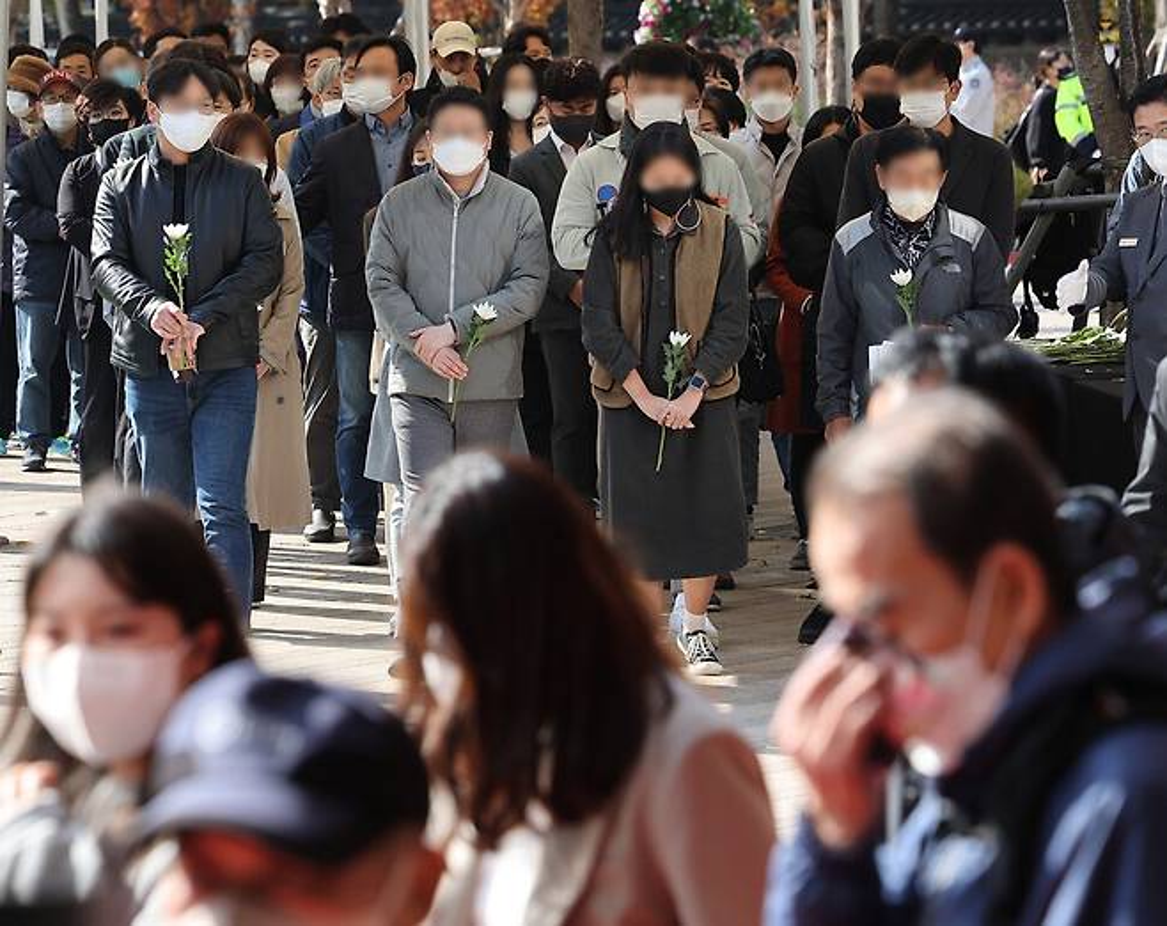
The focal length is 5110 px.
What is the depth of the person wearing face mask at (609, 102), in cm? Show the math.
Edge pixels: (615, 63), (608, 136)
Real size ≈ 31.0 cm
Size in the image = √((615 - 608)² + (136 - 63)²) = 73 px
Depth = focal length × real size / size in the image = 5110 × 31.0 / 73 = 2170.0 cm
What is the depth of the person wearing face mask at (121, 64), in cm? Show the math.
Edge pixels: (123, 40), (123, 86)
Real size ≈ 27.8 cm
Size in the image = 86 - 40 = 46 px
Depth = focal length × real size / size in the image = 5110 × 27.8 / 46 = 3088.2 cm
